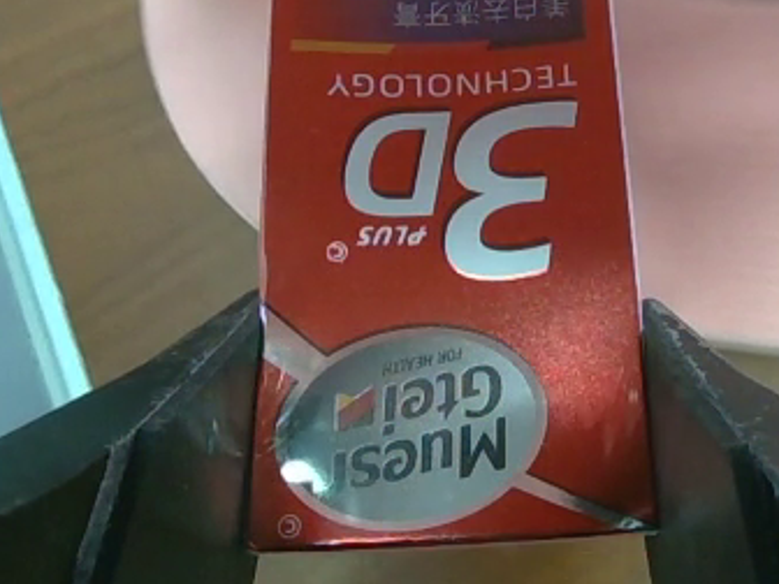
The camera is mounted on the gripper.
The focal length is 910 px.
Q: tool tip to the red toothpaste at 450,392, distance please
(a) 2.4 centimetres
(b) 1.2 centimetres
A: a
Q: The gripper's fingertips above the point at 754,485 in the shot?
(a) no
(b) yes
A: b
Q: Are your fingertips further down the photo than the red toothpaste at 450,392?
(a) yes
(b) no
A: b
